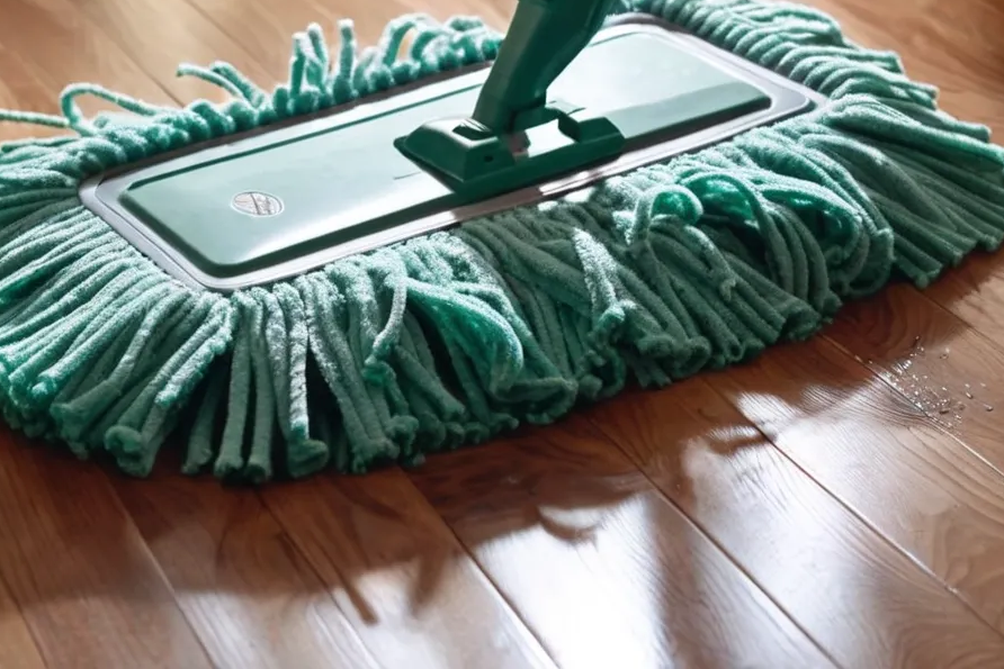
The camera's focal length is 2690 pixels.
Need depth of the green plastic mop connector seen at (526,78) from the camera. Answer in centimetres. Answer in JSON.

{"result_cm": 130.2}

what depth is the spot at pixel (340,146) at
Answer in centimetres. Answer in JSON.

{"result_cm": 130.9}

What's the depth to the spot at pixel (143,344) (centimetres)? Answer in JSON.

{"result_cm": 115.6}

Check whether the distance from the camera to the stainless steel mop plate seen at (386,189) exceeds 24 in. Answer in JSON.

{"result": true}

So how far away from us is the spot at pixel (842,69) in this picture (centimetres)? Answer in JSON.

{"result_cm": 138.3}

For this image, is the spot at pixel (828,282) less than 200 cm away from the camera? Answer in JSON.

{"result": true}

